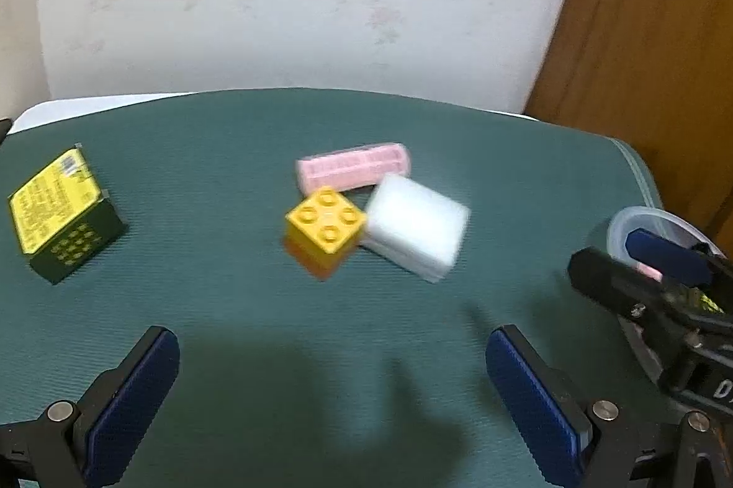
the white sponge block - width	5.8 centimeters
lens-to-yellow toy brick distance	19.7 centimeters
the white sponge block distance from viewpoint	21.2 centimeters
